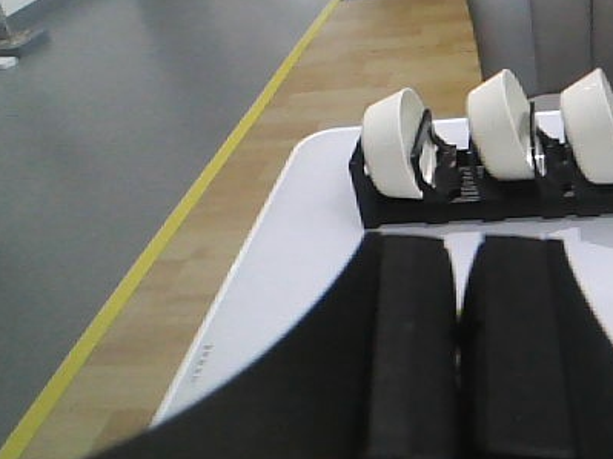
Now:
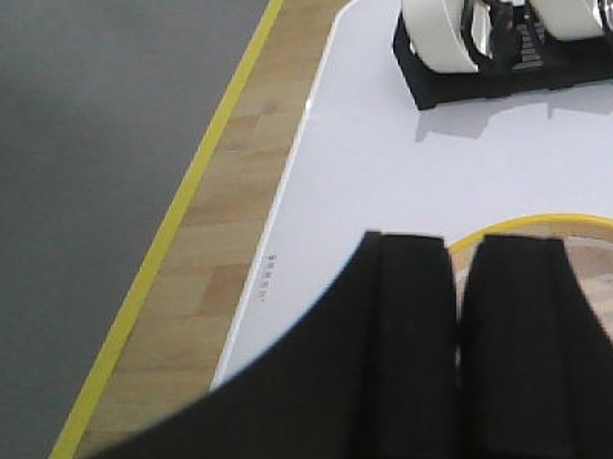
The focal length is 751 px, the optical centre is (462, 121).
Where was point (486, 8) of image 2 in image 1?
[433, 148]
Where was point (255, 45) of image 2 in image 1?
[194, 192]
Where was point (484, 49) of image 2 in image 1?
[429, 180]
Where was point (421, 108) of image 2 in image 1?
[367, 226]
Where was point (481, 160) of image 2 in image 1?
hidden
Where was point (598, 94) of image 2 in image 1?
[525, 229]
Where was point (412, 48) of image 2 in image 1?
[366, 170]
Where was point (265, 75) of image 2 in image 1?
[198, 223]
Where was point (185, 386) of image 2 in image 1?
out of view
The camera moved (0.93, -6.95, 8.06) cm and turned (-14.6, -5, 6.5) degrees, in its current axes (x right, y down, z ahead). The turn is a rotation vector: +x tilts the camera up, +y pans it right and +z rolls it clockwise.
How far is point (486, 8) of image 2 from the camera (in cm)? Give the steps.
Match in image 1: (433, 148)
Lens distortion: small
Without the rotation = (433, 148) rotated by (14.6, 5, -6.5) degrees = (491, -46)
Parallax in y = -46 − 8 = -54 px
Pixels from centre = -46 − 121 = -167 px
Depth = (focal length × move down − pixels from centre × move ahead) ÷ parallax = (751 × (-6.95) − (-167) × 8.06) ÷ (-54) = (-5219.45 − (-1346.02)) ÷ (-54) = -3873.43 ÷ (-54) = 71.7 cm
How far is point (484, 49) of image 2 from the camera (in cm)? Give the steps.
Match in image 1: (429, 180)
Lens distortion: small
Without the rotation = (429, 180) rotated by (14.6, 5, -6.5) degrees = (491, -13)
Parallax in y = -13 − 49 = -62 px
Pixels from centre = -13 − 121 = -134 px
Depth = (focal length × move down − pixels from centre × move ahead) ÷ parallax = (751 × (-6.95) − (-134) × 8.06) ÷ (-62) = (-5219.45 − (-1080.04)) ÷ (-62) = -4139.41 ÷ (-62) = 66.8 cm
